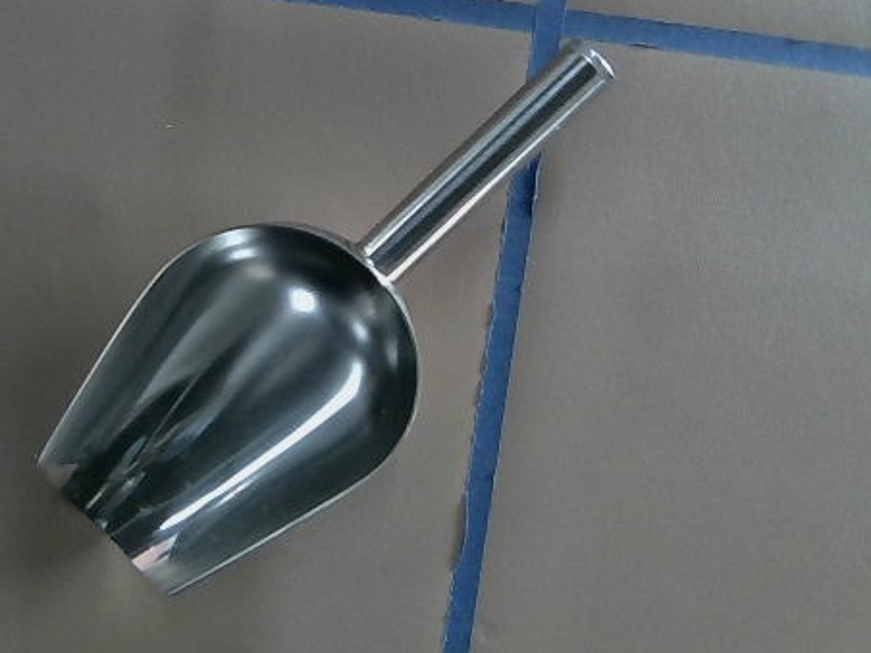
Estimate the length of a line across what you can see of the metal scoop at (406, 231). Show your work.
Real size ≈ 23.4 cm
Edge pixels: (107, 531), (589, 49)
Size in the image = √((589 - 107)² + (531 - 49)²) = 682 px
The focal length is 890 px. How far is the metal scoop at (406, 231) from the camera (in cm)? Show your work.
Depth = focal length × real size / size in the image = 890 × 23.4 / 682 = 30.5 cm
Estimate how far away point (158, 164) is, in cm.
33.1
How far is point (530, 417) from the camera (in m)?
0.333
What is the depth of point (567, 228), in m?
0.329
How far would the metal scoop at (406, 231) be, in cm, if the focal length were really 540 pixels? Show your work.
Depth = focal length × real size / size in the image = 540 × 23.4 / 682 = 18.5 cm
